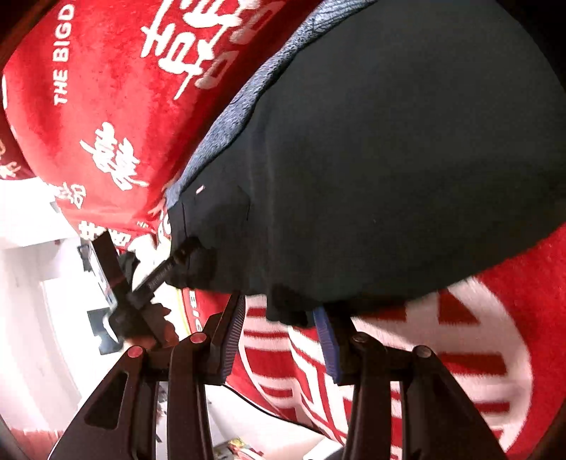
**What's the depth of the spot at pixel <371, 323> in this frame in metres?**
Roughly 0.113 meters.

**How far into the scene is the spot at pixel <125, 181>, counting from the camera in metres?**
0.440 meters or so.

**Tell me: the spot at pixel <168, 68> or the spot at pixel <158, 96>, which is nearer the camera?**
The spot at pixel <168, 68>, by the look of it.

